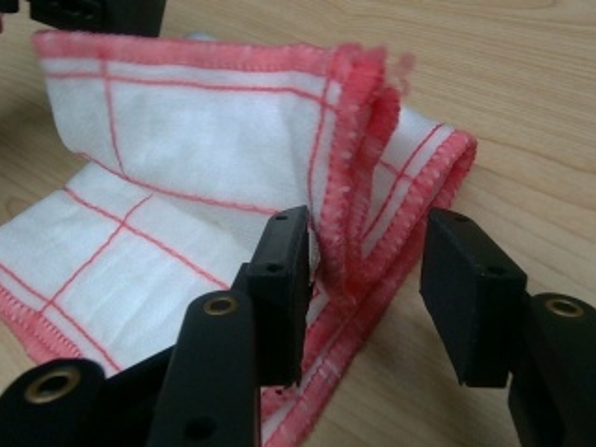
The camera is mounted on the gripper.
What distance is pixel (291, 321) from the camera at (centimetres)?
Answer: 7.2 cm
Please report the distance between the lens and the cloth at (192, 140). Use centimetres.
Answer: 11.7 cm
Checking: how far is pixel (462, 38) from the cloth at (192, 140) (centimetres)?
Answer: 14.3 cm
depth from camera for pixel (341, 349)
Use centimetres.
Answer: 11.9 cm
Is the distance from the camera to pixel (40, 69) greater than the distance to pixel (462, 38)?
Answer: yes
